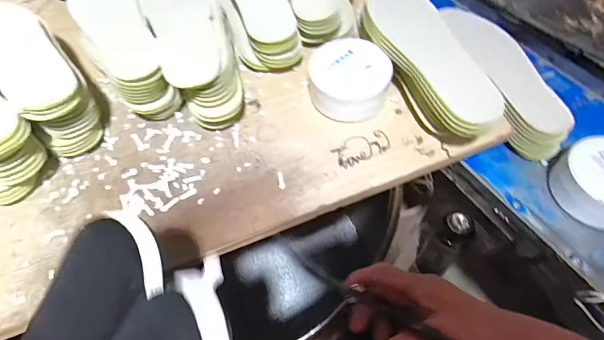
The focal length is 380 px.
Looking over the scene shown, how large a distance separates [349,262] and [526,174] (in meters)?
0.477

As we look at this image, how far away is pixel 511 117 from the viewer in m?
0.485

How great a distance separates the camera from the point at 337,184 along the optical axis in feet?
1.468

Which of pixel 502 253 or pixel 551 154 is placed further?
pixel 502 253

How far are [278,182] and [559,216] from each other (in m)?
0.347

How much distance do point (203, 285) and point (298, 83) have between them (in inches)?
14.89

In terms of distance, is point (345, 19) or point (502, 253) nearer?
point (345, 19)

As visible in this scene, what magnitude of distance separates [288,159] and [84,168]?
253mm

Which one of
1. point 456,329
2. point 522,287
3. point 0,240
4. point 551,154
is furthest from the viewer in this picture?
point 522,287

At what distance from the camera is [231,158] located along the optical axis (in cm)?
46.6

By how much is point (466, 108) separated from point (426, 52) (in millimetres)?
97

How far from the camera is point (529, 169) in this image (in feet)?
1.648

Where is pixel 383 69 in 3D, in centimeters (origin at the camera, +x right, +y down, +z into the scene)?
(10.2, -12.5, 46.8)

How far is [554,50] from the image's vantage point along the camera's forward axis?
0.597 meters

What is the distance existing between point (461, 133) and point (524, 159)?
158 millimetres

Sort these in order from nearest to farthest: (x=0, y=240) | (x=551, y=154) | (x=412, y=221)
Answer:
(x=0, y=240) < (x=551, y=154) < (x=412, y=221)

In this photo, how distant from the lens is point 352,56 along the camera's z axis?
47.8 centimetres

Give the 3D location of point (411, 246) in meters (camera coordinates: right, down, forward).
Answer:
(0.307, 0.213, 1.051)

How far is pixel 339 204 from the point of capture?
0.437m

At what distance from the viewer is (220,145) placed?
0.475 m

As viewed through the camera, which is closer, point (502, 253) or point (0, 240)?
point (0, 240)

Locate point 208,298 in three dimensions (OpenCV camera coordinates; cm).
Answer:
(-4.9, 6.7, 19.7)

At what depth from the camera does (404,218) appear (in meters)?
1.023
